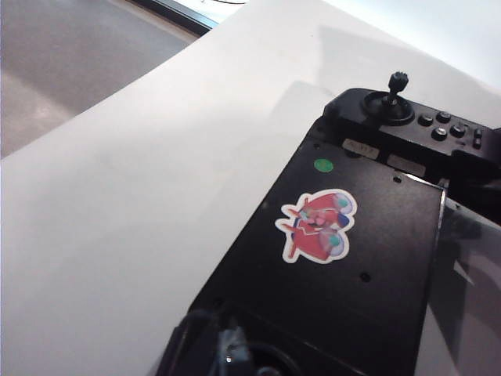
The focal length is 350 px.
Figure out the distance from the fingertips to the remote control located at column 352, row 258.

7.8 cm.

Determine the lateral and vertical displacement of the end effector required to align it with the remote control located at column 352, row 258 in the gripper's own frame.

Right: 5.0 cm, then down: 2.1 cm.

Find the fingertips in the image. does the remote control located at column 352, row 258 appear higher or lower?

Higher.

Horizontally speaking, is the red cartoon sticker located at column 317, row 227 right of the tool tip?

Yes.

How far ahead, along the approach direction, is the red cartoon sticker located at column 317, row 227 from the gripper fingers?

6.9 cm.

